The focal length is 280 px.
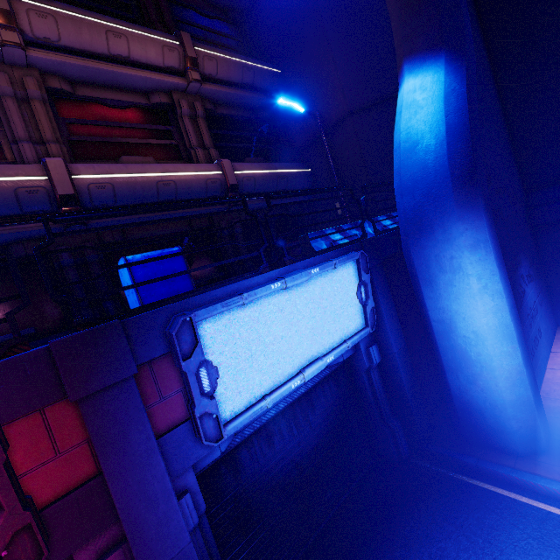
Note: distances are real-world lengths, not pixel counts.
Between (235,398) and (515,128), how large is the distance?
38.4ft

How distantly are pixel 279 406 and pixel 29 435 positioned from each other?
11.0 ft

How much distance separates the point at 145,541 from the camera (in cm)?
278

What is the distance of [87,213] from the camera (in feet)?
10.0

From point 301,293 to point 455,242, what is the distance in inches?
120

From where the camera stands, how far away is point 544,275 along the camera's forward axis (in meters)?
9.11

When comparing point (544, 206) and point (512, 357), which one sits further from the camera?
point (544, 206)

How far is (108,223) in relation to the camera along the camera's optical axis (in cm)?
803

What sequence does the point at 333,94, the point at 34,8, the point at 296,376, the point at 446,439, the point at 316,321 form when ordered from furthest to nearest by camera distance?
the point at 333,94, the point at 34,8, the point at 446,439, the point at 316,321, the point at 296,376

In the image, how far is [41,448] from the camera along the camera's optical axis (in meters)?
2.63

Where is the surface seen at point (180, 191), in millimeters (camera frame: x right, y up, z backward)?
(-3264, 2919, -9203)

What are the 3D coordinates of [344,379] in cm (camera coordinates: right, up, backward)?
(142, -219, -619)

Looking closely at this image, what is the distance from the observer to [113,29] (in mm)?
8508

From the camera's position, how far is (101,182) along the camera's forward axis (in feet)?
25.2

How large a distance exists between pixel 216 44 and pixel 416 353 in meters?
14.9

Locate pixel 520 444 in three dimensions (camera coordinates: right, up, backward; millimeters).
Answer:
(4406, -3026, -5137)

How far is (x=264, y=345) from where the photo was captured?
12.4ft

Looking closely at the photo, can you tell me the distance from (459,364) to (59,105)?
12.7 meters

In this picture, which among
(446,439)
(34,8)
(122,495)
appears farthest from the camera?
(34,8)

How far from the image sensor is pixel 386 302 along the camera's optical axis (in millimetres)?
6074

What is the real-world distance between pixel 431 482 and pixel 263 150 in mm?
13350

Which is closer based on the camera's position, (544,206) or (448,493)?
(448,493)

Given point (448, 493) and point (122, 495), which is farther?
point (448, 493)
